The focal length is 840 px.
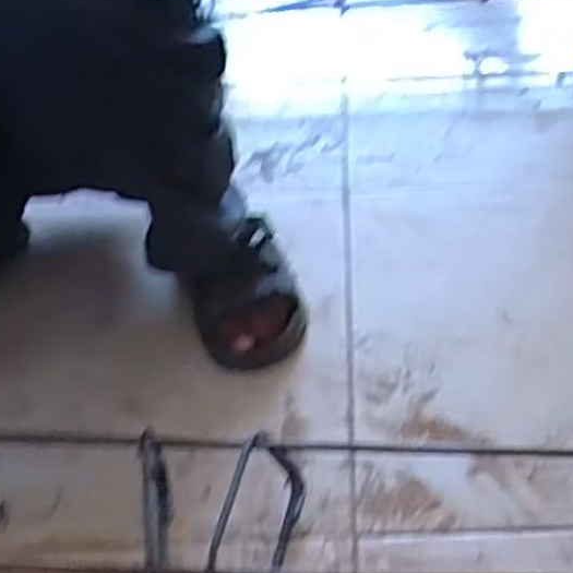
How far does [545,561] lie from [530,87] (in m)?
0.702

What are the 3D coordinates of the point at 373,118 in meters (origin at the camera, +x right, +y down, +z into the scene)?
(0.120, -0.232, 1.151)

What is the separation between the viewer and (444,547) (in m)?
0.677

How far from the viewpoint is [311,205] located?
101.8cm

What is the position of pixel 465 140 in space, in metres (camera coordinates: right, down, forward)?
(0.233, -0.191, 1.084)

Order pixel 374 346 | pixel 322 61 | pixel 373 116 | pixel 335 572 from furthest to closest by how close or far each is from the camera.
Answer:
pixel 322 61, pixel 373 116, pixel 374 346, pixel 335 572

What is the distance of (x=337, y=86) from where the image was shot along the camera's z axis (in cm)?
126.8

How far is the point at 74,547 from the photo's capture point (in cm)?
71.5

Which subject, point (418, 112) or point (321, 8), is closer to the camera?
point (418, 112)

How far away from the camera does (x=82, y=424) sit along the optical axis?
2.657 feet

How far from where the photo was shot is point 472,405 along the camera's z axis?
76.8 cm

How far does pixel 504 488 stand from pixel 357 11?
86.7 centimetres

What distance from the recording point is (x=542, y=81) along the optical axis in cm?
118.1

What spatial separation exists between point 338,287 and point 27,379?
326 millimetres

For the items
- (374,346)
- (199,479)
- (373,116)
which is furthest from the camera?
(373,116)

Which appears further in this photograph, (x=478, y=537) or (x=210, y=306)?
(x=210, y=306)

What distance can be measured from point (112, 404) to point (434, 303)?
1.093 ft

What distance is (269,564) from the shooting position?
0.685m

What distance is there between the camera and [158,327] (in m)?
0.879

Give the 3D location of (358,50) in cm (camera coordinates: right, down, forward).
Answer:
(11.2, -36.6, 129.4)

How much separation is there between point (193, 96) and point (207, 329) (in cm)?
27.9

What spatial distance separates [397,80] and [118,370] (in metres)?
0.661
